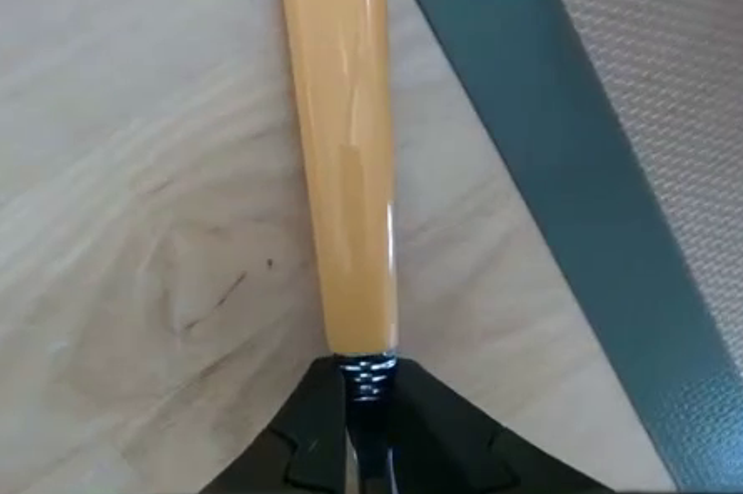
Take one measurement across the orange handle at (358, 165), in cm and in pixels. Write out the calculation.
Actual size ≈ 1.6 cm
Edges: (305, 168), (393, 164)
Size in the image = √((393 - 305)² + (168 - 164)²) = 88 px
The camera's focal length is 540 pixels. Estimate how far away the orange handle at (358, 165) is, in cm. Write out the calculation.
Distance = focal length · actual size / size in the image = 540 · 1.6 / 88 = 9.8 cm
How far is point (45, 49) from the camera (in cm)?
9.4
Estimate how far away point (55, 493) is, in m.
0.111
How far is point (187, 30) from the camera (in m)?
0.095
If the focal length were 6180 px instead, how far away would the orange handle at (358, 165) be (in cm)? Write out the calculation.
Distance = focal length · actual size / size in the image = 6180 · 1.6 / 88 = 112.4 cm
